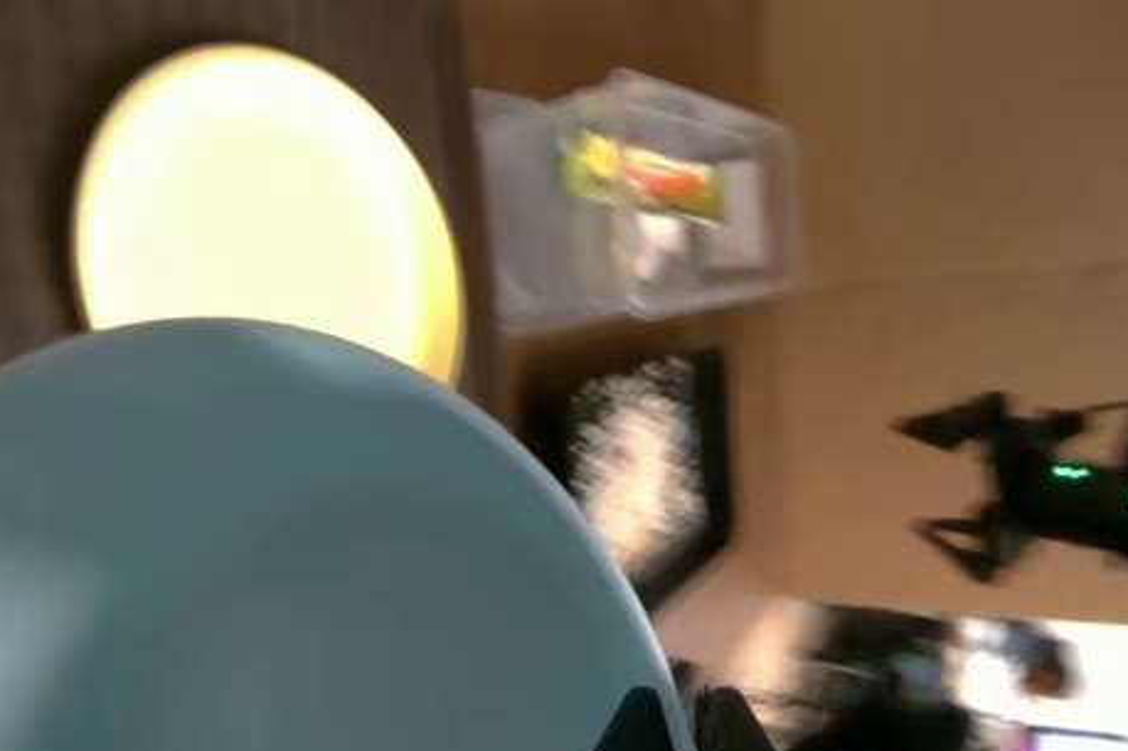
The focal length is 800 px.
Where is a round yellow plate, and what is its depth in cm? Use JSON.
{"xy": [257, 210], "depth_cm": 33.3}
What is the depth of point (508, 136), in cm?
48.2
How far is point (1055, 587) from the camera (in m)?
0.907
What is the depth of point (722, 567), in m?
0.832
